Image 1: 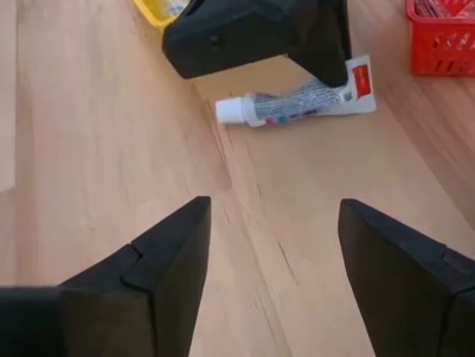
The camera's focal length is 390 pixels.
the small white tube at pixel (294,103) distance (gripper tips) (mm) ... 133
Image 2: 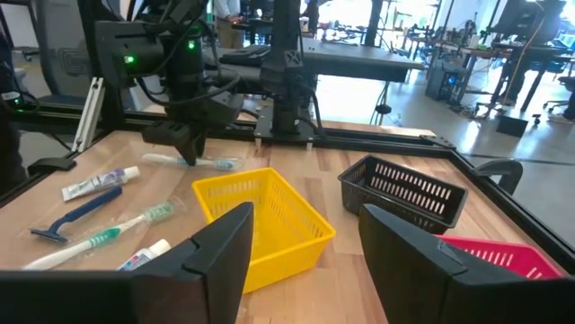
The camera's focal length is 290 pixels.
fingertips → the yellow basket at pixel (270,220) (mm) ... 293
